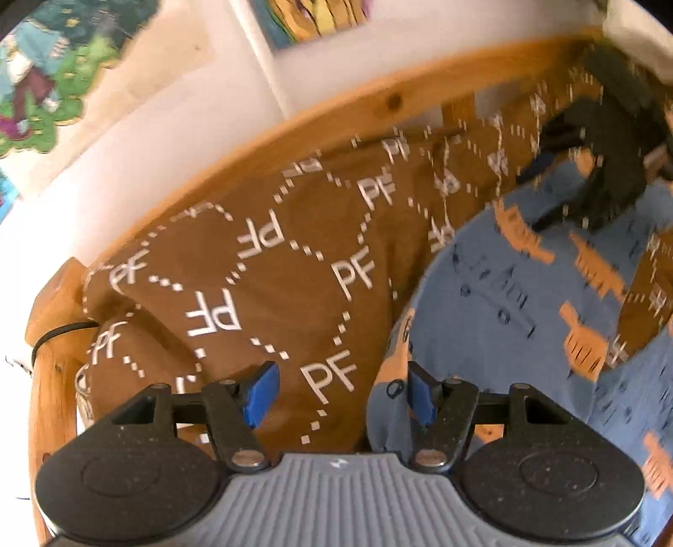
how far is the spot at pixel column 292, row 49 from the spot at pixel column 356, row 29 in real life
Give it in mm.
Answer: roughly 99 mm
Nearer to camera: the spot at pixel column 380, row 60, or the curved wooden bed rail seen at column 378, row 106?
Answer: the curved wooden bed rail seen at column 378, row 106
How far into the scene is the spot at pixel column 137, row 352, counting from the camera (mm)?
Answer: roughly 178 mm
